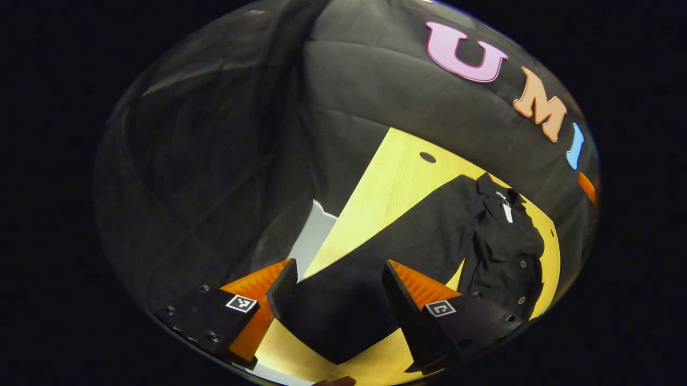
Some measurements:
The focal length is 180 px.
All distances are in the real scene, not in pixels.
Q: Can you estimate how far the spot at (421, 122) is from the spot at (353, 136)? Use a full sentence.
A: From the spot at (353, 136) to the spot at (421, 122) it is 284mm.
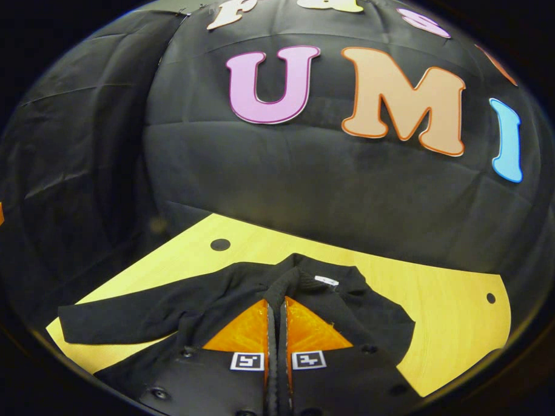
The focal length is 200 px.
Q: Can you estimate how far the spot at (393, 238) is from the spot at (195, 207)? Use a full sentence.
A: From the spot at (195, 207) to the spot at (393, 238) it is 777mm.
